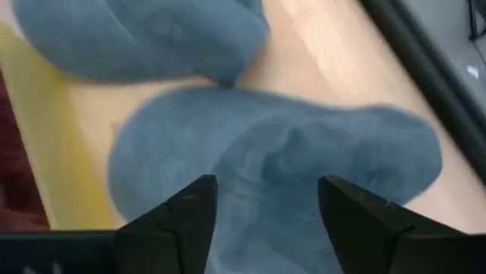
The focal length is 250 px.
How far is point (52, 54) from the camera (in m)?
0.200
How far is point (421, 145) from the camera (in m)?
0.150
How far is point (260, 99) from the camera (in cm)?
20.1
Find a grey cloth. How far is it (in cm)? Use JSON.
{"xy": [122, 41], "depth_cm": 19.7}
